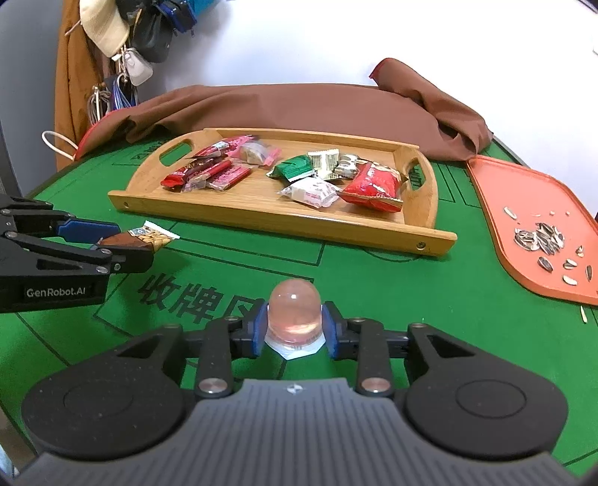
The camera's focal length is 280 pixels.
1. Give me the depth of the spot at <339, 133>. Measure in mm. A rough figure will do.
440 mm
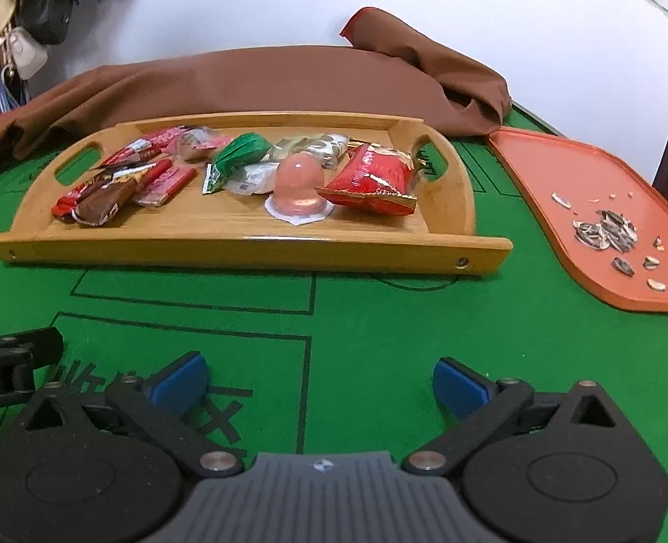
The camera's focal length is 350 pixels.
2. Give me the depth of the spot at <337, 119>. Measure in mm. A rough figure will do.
382 mm
